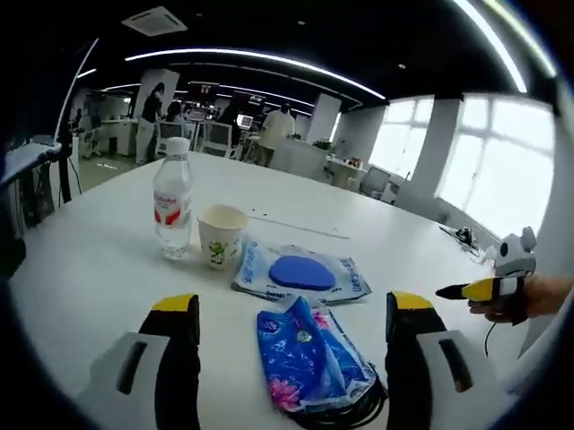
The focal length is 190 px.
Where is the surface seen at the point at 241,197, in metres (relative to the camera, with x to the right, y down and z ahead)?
(-0.149, -0.045, 0.539)

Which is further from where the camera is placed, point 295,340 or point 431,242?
point 431,242

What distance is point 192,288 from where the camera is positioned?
0.700ft

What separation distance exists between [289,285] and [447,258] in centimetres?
73.9

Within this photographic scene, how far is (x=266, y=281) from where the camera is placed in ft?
0.87

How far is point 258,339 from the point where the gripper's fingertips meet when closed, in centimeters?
11.5

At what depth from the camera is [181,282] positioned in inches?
8.46

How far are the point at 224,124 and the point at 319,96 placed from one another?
4.10m

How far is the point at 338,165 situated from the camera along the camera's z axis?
367.0cm

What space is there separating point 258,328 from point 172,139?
250 millimetres

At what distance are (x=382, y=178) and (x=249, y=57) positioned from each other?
174.03 inches

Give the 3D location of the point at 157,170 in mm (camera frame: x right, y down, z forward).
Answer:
(-491, -153, 545)

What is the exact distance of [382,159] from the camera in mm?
3830

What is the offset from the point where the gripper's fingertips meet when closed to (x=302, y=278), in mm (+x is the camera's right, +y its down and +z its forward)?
(18, 52, 161)

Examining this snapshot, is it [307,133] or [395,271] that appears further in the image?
[307,133]

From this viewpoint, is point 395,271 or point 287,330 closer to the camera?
point 287,330

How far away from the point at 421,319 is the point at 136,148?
395.8cm

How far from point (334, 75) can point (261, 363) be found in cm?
463.2

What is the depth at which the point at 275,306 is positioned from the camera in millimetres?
229

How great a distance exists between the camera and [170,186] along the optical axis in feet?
0.65

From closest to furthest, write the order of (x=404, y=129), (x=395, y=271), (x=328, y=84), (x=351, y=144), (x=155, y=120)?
(x=395, y=271) < (x=155, y=120) < (x=404, y=129) < (x=328, y=84) < (x=351, y=144)

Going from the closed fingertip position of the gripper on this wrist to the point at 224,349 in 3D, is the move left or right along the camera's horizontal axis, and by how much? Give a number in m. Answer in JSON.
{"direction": "left", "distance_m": 0.071}

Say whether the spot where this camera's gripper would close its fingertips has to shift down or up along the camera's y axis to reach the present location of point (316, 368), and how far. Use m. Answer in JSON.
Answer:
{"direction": "down", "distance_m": 0.098}

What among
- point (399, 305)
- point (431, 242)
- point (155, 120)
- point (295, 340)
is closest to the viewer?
point (399, 305)

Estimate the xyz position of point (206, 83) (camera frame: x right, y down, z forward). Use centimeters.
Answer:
(-157.3, -236.5, 259.6)

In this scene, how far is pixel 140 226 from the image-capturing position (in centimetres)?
27.5

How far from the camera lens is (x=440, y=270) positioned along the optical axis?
0.46 meters
